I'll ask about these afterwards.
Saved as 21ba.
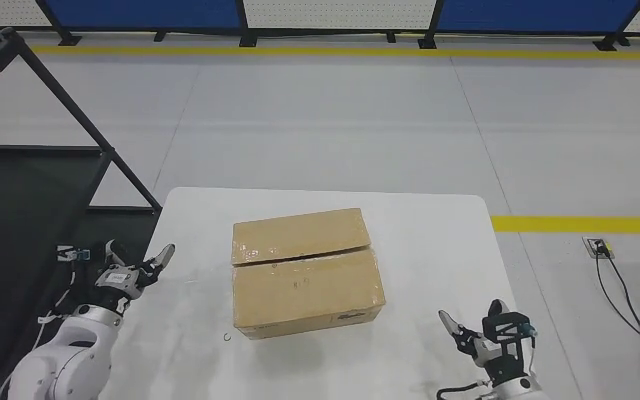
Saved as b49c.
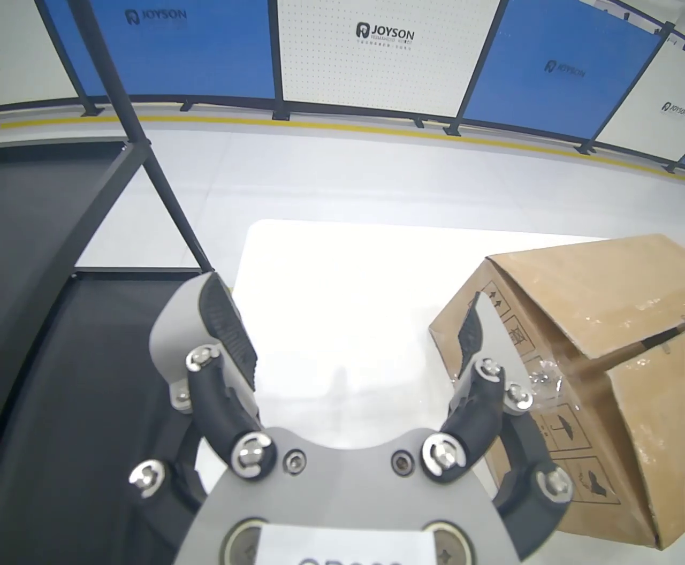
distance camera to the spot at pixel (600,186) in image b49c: 2.09 metres
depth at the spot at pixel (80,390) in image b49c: 0.48 metres
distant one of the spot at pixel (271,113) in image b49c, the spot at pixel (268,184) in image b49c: The spot at pixel (271,113) in image b49c
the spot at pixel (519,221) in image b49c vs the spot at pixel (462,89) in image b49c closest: The spot at pixel (519,221) in image b49c
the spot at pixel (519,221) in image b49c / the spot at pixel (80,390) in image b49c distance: 2.13 metres
